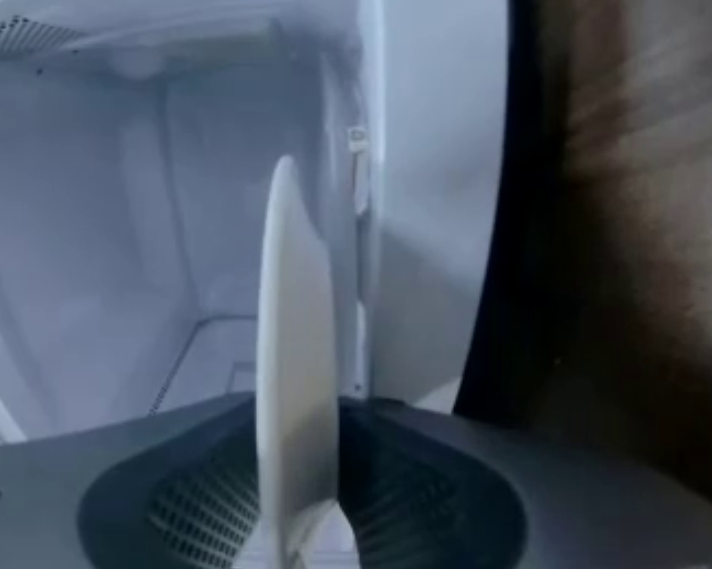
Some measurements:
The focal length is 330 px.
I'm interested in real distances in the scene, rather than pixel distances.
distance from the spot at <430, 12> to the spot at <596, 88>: 4 cm
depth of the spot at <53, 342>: 15 cm
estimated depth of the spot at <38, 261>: 13 cm
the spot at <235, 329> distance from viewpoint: 38 cm
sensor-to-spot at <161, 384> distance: 28 cm
